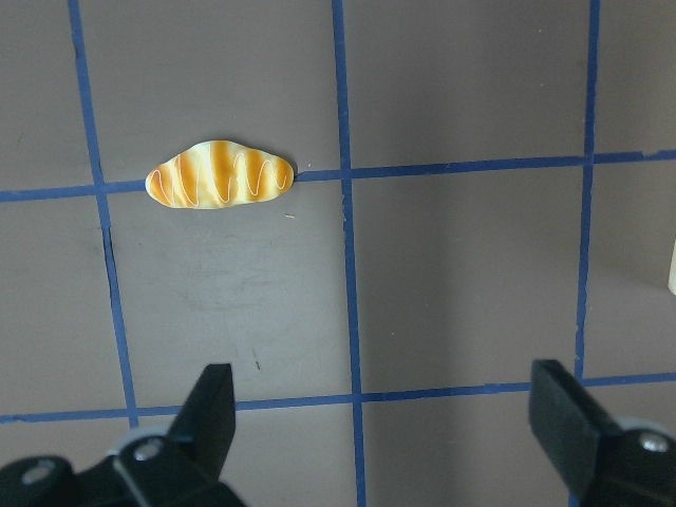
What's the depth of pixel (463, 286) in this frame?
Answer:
0.511 m
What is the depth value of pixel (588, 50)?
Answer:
0.466 m
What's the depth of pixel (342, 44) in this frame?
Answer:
0.460 m
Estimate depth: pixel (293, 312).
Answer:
0.512 m
